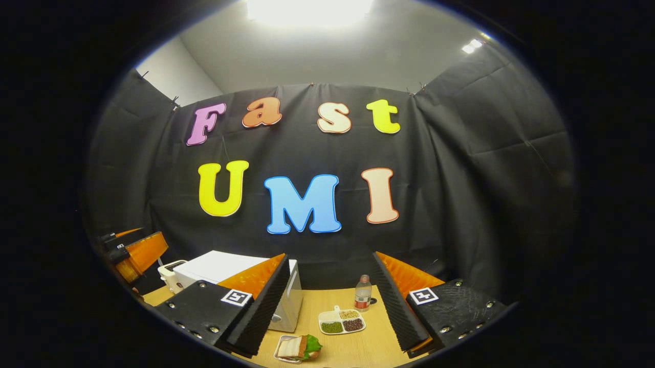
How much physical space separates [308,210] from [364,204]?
0.265 metres

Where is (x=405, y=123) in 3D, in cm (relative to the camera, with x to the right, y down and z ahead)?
(47.0, -44.1, 86.1)

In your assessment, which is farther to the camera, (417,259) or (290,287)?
(417,259)

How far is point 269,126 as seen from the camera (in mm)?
768

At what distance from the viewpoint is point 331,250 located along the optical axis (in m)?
0.717

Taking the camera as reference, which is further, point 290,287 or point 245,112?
point 245,112

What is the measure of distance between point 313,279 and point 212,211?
0.620 m

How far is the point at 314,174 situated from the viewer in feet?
2.522

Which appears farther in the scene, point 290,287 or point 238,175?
point 238,175

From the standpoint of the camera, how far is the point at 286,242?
0.705 m

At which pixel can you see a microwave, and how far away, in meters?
(215, 268), 0.400 meters

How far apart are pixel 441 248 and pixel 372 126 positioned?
2.898 ft

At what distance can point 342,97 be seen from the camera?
864 mm

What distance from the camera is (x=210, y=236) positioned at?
0.641 meters

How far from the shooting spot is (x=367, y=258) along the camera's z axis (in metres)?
0.722

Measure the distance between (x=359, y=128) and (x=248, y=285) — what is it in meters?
0.899

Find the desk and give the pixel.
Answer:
[358,347]

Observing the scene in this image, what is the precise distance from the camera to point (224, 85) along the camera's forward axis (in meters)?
1.517

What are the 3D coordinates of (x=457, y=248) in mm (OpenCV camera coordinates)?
(656, 354, 580)
